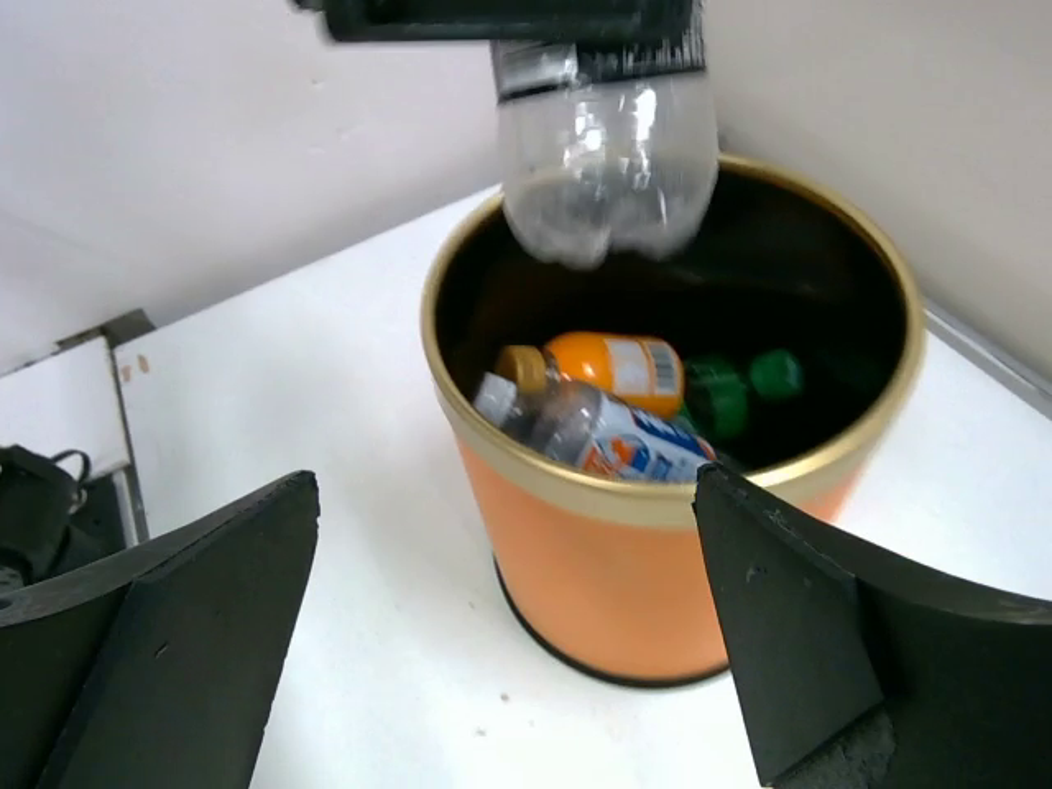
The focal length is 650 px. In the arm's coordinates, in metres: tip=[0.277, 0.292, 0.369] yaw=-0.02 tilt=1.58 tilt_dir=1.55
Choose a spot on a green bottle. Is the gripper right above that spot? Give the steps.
Green bottle: pixel (725, 390)
Going straight down, the gripper lands at: (569, 779)
Offset right in the image ≈ 0.117 m
Offset up in the image ≈ 0.198 m
Image right, in the arm's axes = (cos(yaw), sin(yaw)) = (cos(-0.02), sin(-0.02)) = (1.000, -0.020)
Image up, in the arm's axes = (-sin(yaw), cos(yaw)) = (0.020, 1.000)
Move = offset right × image right + offset up × image up = 0.117 × (1.000, -0.020) + 0.198 × (0.020, 1.000) = (0.121, 0.196) m
Target = tip + move = (0.277, 0.292) + (0.121, 0.196) = (0.398, 0.488) m
Distance to move = √(0.121² + 0.196²) = 0.230 m
Lined up (within 0.02 m)? 0.230 ≥ 0.02, so no
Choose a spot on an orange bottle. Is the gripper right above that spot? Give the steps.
Orange bottle: pixel (633, 369)
Going straight down, the gripper lands at: (569, 779)
Offset right in the image ≈ 0.056 m
Offset up in the image ≈ 0.197 m
Image right, in the arm's axes = (cos(yaw), sin(yaw)) = (cos(-0.02), sin(-0.02)) = (1.000, -0.020)
Image up, in the arm's axes = (-sin(yaw), cos(yaw)) = (0.020, 1.000)
Move = offset right × image right + offset up × image up = 0.056 × (1.000, -0.020) + 0.197 × (0.020, 1.000) = (0.060, 0.196) m
Target = tip + move = (0.277, 0.292) + (0.060, 0.196) = (0.337, 0.488) m
Distance to move = √(0.060² + 0.196²) = 0.205 m
Lined up (within 0.02 m)? 0.205 ≥ 0.02, so no
